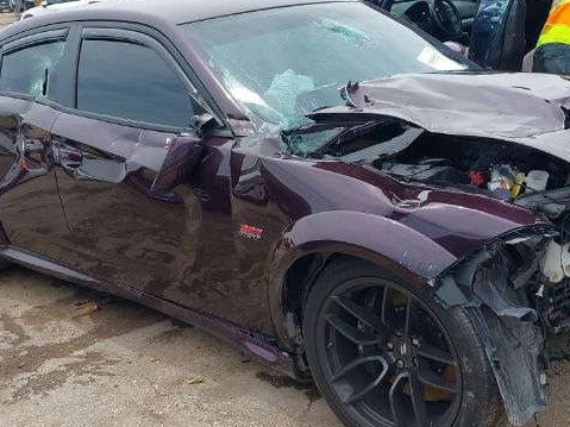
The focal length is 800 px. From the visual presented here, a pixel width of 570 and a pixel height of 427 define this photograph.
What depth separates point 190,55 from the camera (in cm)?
340

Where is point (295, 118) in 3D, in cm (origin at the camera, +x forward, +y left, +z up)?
(328, -5, 39)

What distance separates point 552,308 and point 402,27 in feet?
6.42

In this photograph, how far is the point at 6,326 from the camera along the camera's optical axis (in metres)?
4.31

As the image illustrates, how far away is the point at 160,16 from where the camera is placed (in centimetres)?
362

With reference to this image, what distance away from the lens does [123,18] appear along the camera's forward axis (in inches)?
148

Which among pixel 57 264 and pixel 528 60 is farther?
pixel 528 60

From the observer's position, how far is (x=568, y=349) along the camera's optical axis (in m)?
3.43

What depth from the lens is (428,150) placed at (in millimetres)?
2997

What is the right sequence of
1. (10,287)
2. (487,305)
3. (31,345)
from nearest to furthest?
(487,305), (31,345), (10,287)

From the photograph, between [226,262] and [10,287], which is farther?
[10,287]

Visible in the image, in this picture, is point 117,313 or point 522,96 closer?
point 522,96

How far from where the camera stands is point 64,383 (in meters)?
3.63

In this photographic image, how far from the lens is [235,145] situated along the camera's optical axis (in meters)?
3.14

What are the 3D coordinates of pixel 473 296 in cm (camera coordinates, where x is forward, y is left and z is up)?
(246, -59, -26)

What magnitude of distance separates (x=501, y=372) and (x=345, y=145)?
3.42 ft

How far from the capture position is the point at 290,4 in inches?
155

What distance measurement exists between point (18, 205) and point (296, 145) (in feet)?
6.44

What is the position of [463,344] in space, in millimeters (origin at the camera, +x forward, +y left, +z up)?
(2462, -560, -410)

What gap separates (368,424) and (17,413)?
1.54m

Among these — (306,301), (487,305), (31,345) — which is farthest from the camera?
(31,345)

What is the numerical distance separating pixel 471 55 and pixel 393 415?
3.12m

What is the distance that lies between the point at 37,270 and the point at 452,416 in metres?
2.66
